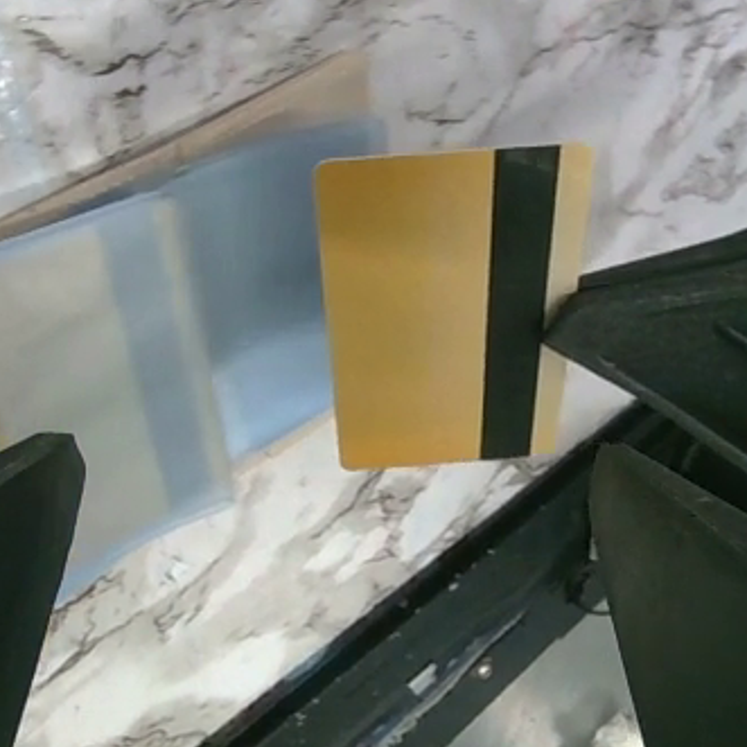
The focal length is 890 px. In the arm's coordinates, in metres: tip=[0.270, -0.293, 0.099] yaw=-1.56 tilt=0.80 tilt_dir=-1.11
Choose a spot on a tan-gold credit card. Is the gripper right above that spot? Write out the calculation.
Tan-gold credit card: at (450, 249)
Going straight down, the gripper lands at: (103, 311)
Error right in the picture ~ 0.051 m
Error up in the picture ~ 0.017 m
Picture right, in the arm's axes = (cos(yaw), sin(yaw)) = (cos(-1.56), sin(-1.56)) = (0.011, -1.000)
Picture up, in the arm's axes = (-sin(yaw), cos(yaw)) = (1.000, 0.011)
Move = error right * picture right + error up * picture up = 0.051 * (0.011, -1.000) + 0.017 * (1.000, 0.011) = (0.018, -0.051) m
New position = tip + move = (0.270, -0.293) + (0.018, -0.051) = (0.288, -0.344) m
Distance to move = sqrt(0.018**2 + (-0.051)**2) = 0.054 m
Lined up (within 0.02 m)? 0.054 >= 0.02, so no
